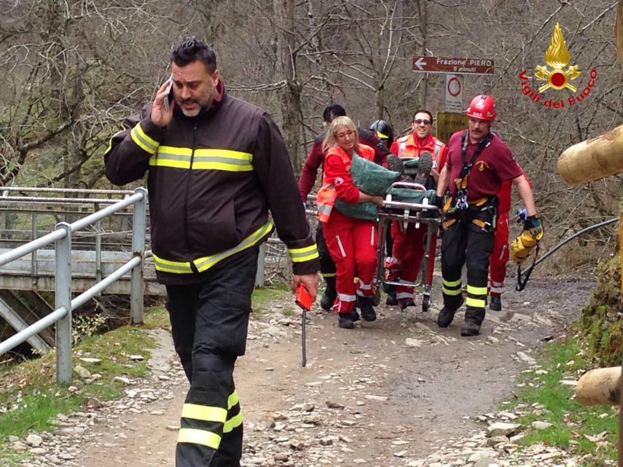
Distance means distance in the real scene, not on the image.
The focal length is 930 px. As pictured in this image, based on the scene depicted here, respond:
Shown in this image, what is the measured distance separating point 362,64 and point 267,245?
7.27m

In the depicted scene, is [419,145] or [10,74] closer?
[419,145]

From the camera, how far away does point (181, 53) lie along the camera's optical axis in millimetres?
4117

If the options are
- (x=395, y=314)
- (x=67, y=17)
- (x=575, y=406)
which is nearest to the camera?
(x=575, y=406)

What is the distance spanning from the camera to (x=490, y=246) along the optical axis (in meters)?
8.27

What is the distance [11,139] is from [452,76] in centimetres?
979

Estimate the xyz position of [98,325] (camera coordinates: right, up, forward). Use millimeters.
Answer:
(-2920, -1266, 12789)

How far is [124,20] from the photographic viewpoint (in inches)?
640

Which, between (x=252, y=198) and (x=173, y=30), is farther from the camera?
(x=173, y=30)

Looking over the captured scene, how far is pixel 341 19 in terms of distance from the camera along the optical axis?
1725 cm

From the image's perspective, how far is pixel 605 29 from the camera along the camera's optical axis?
12727mm

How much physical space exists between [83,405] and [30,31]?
1266 centimetres

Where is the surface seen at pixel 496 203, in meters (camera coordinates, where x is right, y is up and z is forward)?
(1.63, 0.26, 8.18)

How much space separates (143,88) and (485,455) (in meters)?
12.7

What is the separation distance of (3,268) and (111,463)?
10.9m

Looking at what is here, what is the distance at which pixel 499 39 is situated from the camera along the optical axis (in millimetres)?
16656

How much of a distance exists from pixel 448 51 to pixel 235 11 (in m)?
4.34

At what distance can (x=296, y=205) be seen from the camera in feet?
14.5

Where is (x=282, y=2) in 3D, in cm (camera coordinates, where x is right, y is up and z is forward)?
(-40, 317, 1277)

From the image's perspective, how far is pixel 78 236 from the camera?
15.1m

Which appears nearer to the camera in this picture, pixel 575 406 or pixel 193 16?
pixel 575 406

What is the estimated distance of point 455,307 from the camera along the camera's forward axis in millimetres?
8719

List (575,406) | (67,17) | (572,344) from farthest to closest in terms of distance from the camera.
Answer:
(67,17) > (572,344) > (575,406)
